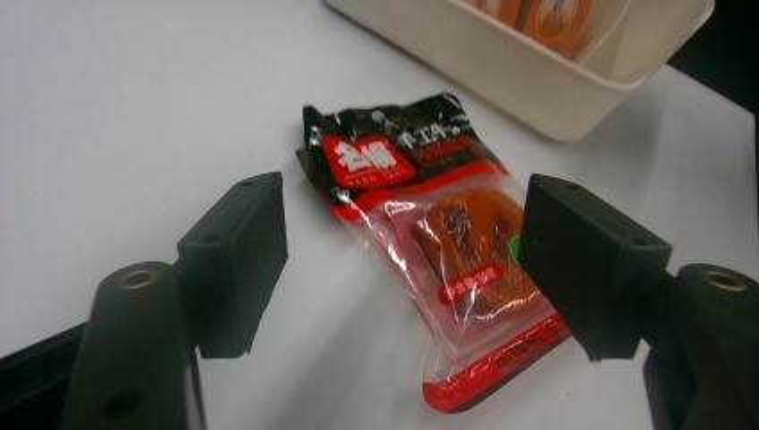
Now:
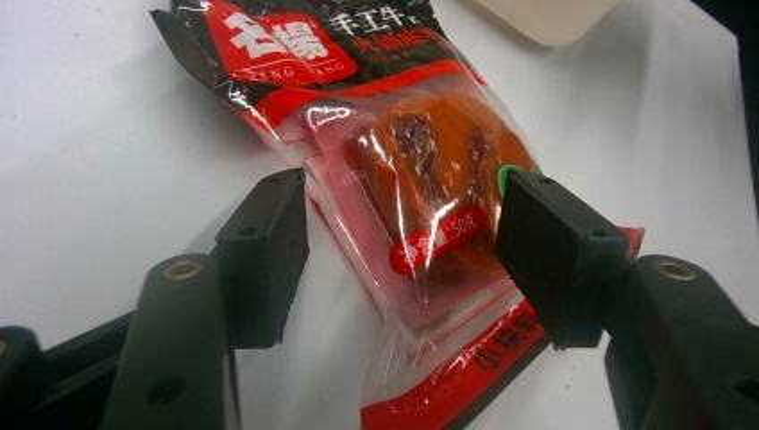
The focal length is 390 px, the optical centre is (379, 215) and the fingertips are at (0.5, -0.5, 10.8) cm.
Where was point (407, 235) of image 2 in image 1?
[448, 281]
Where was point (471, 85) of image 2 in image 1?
[497, 178]
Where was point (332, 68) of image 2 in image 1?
[399, 173]
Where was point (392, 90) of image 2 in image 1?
[440, 186]
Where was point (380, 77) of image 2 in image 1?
[431, 177]
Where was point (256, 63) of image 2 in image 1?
[353, 175]
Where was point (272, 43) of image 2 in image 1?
[363, 161]
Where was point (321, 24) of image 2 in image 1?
[391, 141]
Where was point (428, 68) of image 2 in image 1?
[465, 169]
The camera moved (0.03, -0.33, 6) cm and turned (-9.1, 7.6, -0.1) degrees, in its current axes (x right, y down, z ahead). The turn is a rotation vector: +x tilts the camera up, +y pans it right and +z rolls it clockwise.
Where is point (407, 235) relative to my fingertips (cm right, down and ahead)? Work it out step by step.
In image 1: (448, 281)
Lens distortion: small
With the camera's turn undone = (448, 281) rotated by (9.1, -7.6, 0.1) degrees = (395, 218)
Shift in y = 218 - 235 = -17 px
Pixels from centre = 218 - 215 = 3 px
Depth = (focal length · move down - pixels from centre · move ahead) / shift = (390 · (-0.33) - 3 · 6) / (-17) = (-128.7 - 18) / (-17) = -146.7 / (-17) = 8.6 cm
Right of the camera = (x - centre x) · depth / focal length = (407 - 379) · 8.6 / 390 = 0.6 cm
Down from the camera = (y - centre y) · depth / focal length = (235 - 215) · 8.6 / 390 = 0.4 cm
Offset = (right, down, depth) - fingertips = (0.6, 0.4, 8.6) - (0.5, -0.5, 10.8) = (0.1, 0.9, -2.2) cm
Between the fingers? yes
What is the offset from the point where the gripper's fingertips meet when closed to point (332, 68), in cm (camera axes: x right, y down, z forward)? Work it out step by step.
In image 1: (399, 173)
Lens distortion: small
With the camera's turn undone = (399, 173) rotated by (9.1, -7.6, 0.1) degrees = (347, 108)
Shift in y = 108 - 68 = 40 px
Pixels from centre = 108 - 215 = -107 px
Depth = (focal length · move down - pixels from centre · move ahead) / shift = (390 · (-0.33) - (-107) · 6) / 40 = (-128.7 - (-642)) / 40 = 513.3 / 40 = 12.8 cm
Right of the camera = (x - centre x) · depth / focal length = (332 - 379) · 12.8 / 390 = -1.5 cm
Down from the camera = (y - centre y) · depth / focal length = (68 - 215) · 12.8 / 390 = -4.8 cm
Offset = (right, down, depth) - fingertips = (-1.5, -4.8, 12.8) - (0.5, -0.5, 10.8) = (-2.0, -4.3, 2.0) cm
Between the fingers? no
